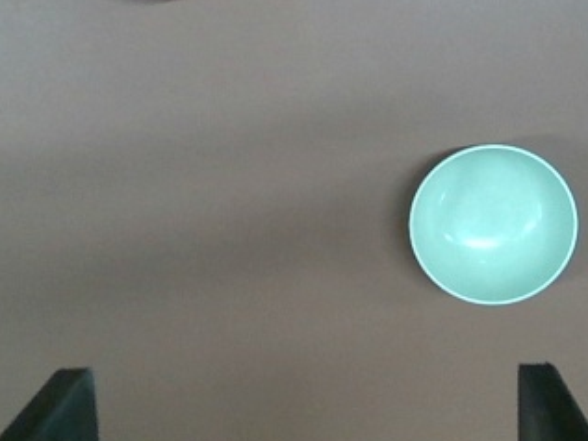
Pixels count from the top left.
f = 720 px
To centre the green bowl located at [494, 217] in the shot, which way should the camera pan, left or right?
right

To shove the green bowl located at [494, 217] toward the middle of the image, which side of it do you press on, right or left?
right

